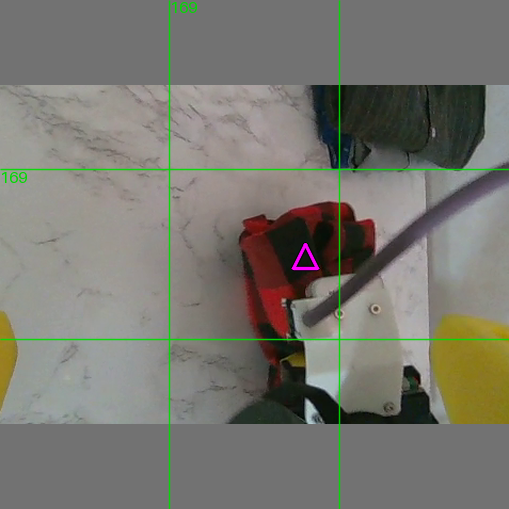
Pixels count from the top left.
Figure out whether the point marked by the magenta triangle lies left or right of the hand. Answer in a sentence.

It's right for the point marked by the magenta triangle.

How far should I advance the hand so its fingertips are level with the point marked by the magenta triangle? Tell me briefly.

Roughly 16.2 cm.

